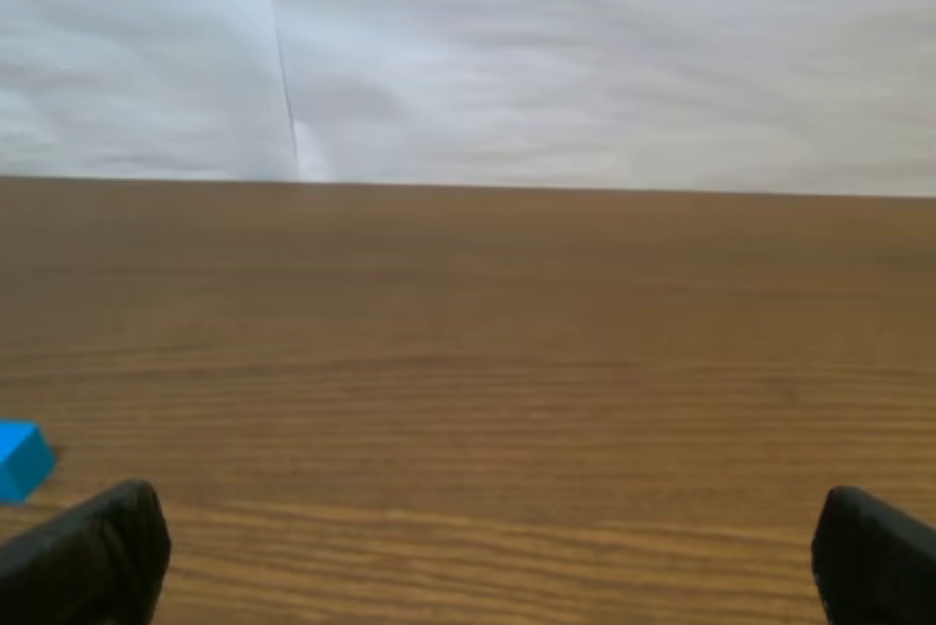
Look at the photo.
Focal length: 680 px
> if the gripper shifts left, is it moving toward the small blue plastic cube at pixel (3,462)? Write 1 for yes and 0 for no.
1
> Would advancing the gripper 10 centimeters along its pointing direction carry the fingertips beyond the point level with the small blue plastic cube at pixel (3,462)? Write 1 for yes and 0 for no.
0
